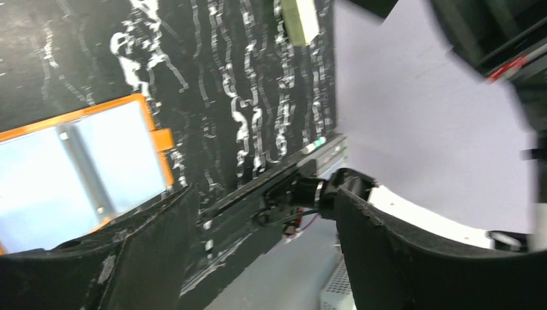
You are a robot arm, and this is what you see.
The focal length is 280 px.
Length of the straight line joining pixel column 61, row 115 and pixel column 262, row 223? In cm, please.
The distance of pixel column 61, row 115 from pixel column 262, row 223 is about 34 centimetres.

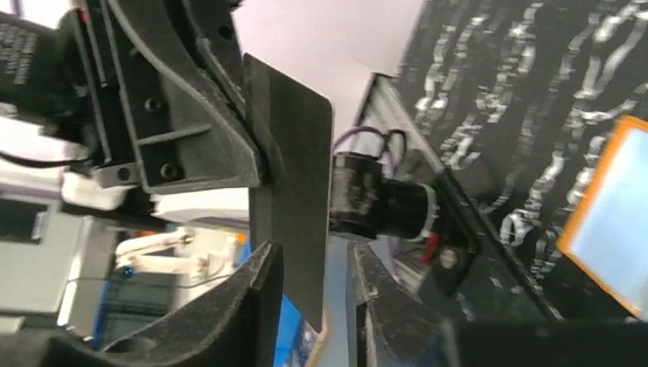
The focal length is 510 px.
Length of the straight line joining pixel column 348, row 52 and pixel column 494, row 229? In cm, please.
The distance of pixel column 348, row 52 from pixel column 494, row 229 is about 40 centimetres.

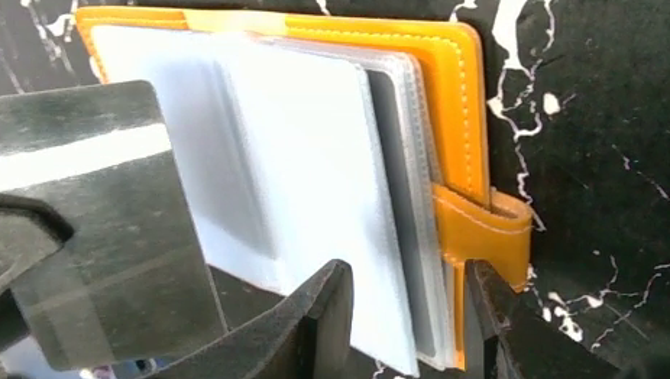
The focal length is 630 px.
Length of the straight line joining pixel column 119, row 329 and pixel column 388, row 133? In cm, please.
The distance of pixel column 119, row 329 from pixel column 388, row 133 is about 11 centimetres.

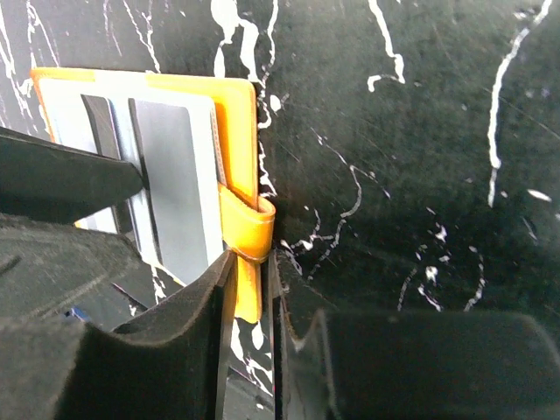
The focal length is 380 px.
Length of the straight line joining pixel column 29, row 232 and pixel column 446, row 210? In cm, please.
The distance of pixel column 29, row 232 from pixel column 446, row 210 is about 12 centimetres.

